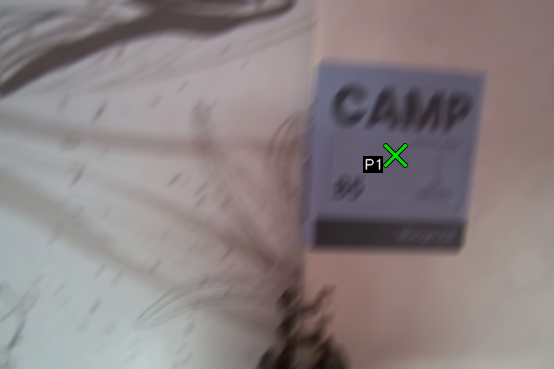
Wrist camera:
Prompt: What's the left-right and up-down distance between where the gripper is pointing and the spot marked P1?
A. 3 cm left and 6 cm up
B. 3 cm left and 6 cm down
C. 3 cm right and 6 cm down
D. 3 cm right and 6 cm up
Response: D.

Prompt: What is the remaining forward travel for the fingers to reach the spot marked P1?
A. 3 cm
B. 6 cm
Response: A.

